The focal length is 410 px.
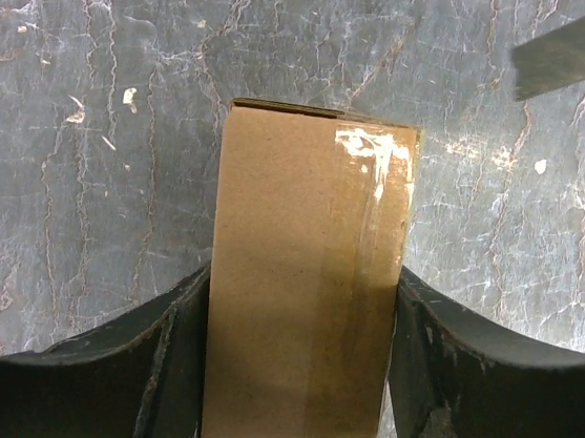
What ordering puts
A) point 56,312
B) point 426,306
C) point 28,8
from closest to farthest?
point 426,306
point 28,8
point 56,312

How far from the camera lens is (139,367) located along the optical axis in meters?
0.072

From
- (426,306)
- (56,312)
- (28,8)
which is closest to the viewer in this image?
(426,306)

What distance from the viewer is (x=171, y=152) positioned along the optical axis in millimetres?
192

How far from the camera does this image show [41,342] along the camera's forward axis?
0.201 meters

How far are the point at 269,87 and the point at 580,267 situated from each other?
0.188m

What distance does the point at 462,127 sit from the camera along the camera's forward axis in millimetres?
198

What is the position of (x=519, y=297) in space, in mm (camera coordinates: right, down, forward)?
(121, 42, 214)

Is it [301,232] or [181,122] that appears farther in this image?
[181,122]

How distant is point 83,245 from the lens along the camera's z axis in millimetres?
195

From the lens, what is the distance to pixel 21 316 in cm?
19.9

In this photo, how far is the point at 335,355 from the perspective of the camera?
0.365ft

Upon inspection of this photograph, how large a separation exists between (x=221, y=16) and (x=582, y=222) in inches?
8.21

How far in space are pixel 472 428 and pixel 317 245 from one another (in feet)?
0.180

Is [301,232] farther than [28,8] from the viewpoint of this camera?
No

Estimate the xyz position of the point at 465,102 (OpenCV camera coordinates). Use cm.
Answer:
(8.5, -5.7, 19.7)

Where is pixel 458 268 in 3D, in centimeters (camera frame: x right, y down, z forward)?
(8.6, 2.6, 21.0)

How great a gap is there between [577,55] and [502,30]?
0.141m

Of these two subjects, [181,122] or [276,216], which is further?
[181,122]

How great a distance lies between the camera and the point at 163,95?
0.187m

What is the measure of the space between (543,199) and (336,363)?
159 millimetres

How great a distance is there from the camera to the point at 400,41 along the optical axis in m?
0.190

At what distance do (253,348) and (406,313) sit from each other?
41mm
